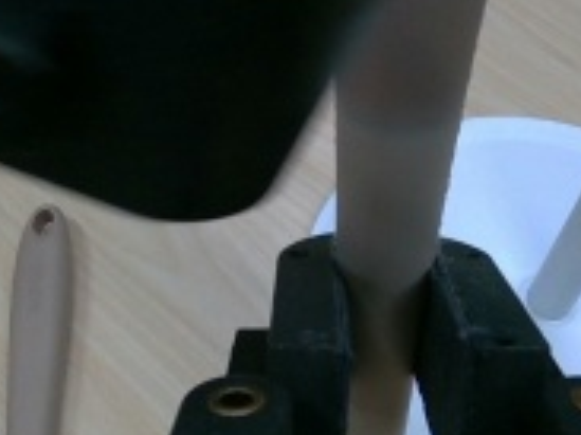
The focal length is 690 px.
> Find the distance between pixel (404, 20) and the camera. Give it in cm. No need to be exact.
About 6 centimeters
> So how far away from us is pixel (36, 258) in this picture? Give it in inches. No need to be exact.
About 11 inches
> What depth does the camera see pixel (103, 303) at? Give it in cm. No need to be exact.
About 30 centimeters
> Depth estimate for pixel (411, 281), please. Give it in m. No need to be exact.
About 0.09 meters
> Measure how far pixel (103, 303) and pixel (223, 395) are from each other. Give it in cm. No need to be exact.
About 24 centimeters
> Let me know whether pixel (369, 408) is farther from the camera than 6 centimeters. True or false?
True
